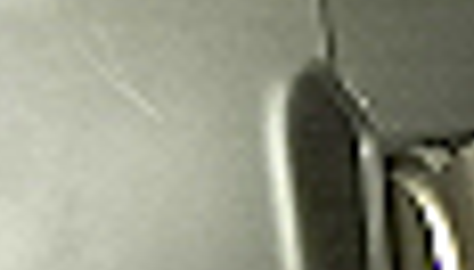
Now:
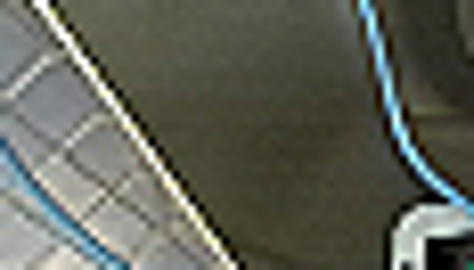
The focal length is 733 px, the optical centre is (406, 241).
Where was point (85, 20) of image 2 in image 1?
out of view
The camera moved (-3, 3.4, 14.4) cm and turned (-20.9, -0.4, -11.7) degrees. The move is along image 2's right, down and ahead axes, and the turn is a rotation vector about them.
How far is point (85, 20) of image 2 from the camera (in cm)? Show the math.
Same point in image 1: out of view, so can't triangulate
Estimated depth: about 22.2 cm
